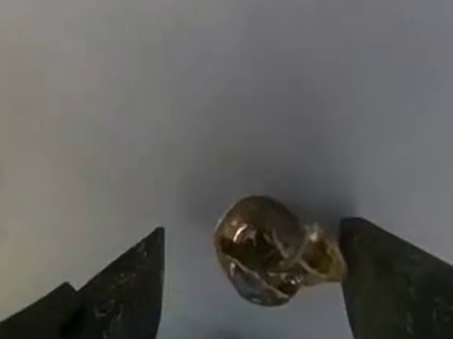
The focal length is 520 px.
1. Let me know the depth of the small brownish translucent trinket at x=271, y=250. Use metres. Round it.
0.11 metres.
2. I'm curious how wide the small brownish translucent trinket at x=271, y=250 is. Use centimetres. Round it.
2 centimetres.
